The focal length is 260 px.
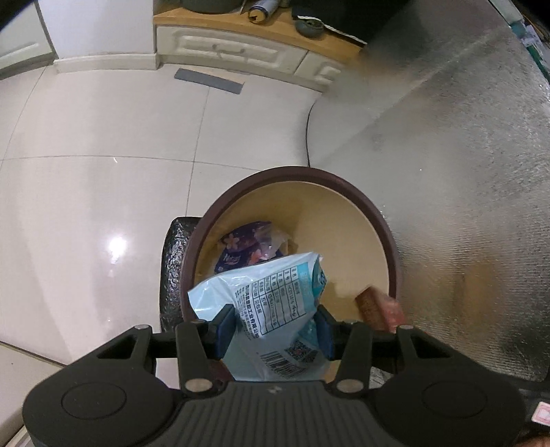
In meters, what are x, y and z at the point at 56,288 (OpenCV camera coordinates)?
(-0.650, 0.111, 0.552)

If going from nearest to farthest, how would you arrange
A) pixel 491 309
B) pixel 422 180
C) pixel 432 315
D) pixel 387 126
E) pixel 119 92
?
1. pixel 491 309
2. pixel 432 315
3. pixel 422 180
4. pixel 387 126
5. pixel 119 92

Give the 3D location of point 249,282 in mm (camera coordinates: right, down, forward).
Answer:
(-16, 19, 154)

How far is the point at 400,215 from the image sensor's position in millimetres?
410

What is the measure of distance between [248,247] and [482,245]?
348 millimetres

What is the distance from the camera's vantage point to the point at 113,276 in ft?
2.04

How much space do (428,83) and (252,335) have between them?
0.49 m

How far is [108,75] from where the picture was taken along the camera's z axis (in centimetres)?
61.7

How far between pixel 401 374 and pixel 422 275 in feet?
1.15

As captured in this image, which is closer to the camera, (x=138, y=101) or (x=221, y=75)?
(x=138, y=101)

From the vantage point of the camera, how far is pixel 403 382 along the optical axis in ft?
0.18

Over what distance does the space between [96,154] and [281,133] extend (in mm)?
616

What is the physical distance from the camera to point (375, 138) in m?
0.48

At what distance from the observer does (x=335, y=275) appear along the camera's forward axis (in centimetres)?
39.5

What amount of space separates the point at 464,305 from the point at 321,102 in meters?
0.74

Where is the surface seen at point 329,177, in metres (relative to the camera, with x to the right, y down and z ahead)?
(0.060, -0.082, 0.274)

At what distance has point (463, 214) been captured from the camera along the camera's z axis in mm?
284

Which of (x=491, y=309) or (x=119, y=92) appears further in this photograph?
(x=119, y=92)

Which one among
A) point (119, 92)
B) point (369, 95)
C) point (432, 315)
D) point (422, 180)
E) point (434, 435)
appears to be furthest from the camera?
point (119, 92)

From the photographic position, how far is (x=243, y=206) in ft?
0.95

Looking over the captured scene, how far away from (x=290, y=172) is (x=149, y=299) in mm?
577

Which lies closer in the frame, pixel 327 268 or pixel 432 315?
pixel 432 315

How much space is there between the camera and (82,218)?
1.959 feet
